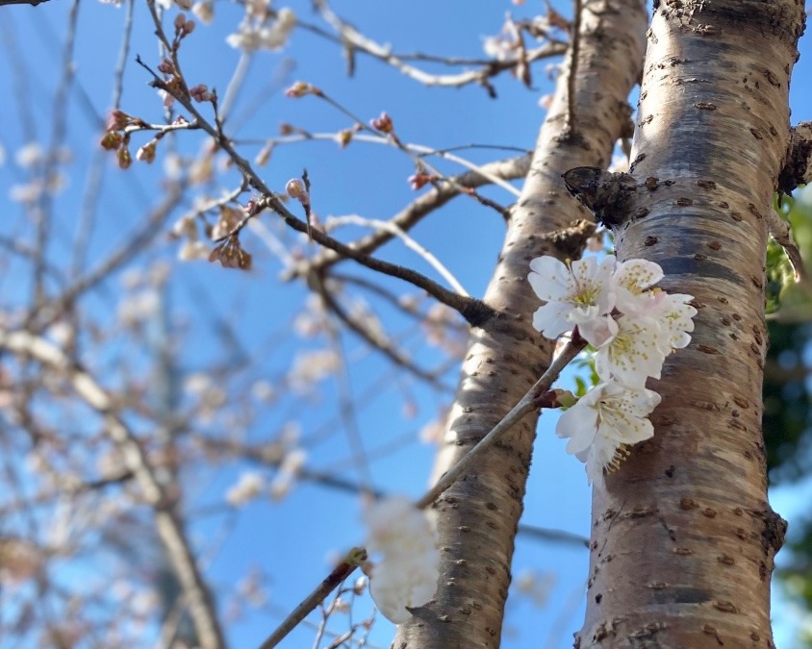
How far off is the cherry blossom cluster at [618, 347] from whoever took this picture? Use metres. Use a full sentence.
The z-distance from the camera to the cherry blossom cluster at [618, 347] is 0.382 m.
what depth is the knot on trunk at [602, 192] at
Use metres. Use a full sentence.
The knot on trunk at [602, 192] appears at a camera distance of 0.446 m.
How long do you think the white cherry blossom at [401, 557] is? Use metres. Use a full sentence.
In real life, the white cherry blossom at [401, 557] is about 0.039 m long.
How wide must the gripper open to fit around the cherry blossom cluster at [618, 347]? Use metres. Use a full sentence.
The cherry blossom cluster at [618, 347] has a width of 0.052 m.
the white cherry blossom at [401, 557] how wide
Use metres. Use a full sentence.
To grasp the white cherry blossom at [401, 557], the gripper must open about 0.021 m.
